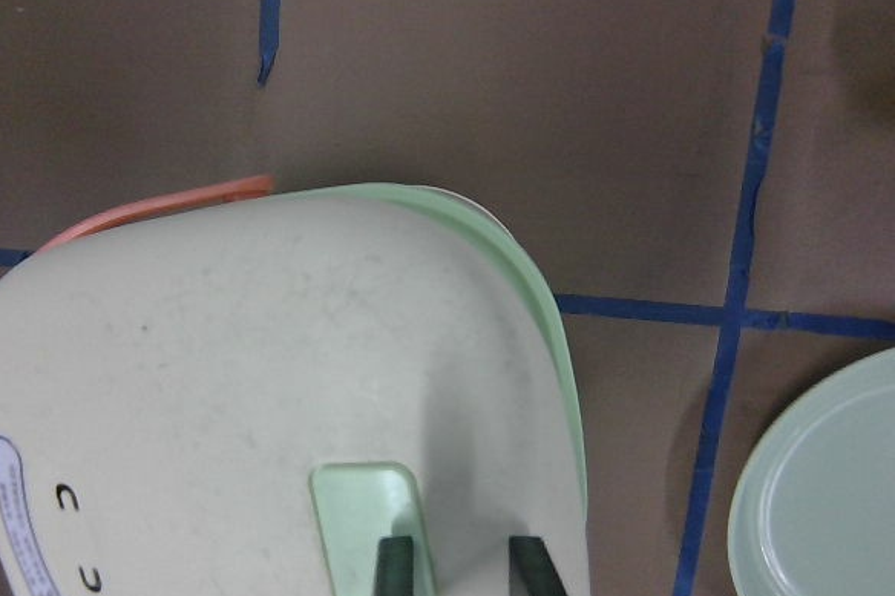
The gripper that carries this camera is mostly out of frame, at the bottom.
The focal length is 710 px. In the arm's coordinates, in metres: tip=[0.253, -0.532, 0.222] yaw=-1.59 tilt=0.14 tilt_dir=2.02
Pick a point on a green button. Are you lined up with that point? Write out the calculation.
Green button: at (357, 524)
Where the gripper would land: (464, 556)
Gap right in the image ≈ -0.027 m
Gap up in the image ≈ 0.004 m
Image right, in the arm's axes = (cos(yaw), sin(yaw)) = (cos(-1.59), sin(-1.59)) = (-0.019, -1.000)
Image up, in the arm's axes = (-sin(yaw), cos(yaw)) = (1.000, -0.019)
Move = gap right × image right + gap up × image up = -0.027 × (-0.019, -1.000) + 0.004 × (1.000, -0.019) = (0.005, 0.027) m
Target = tip + move = (0.253, -0.532) + (0.005, 0.027) = (0.258, -0.505) m
Length of the move = √(0.005² + 0.027²) = 0.027 m
Lined up (within 0.02 m)? 0.027 ≥ 0.02, so no
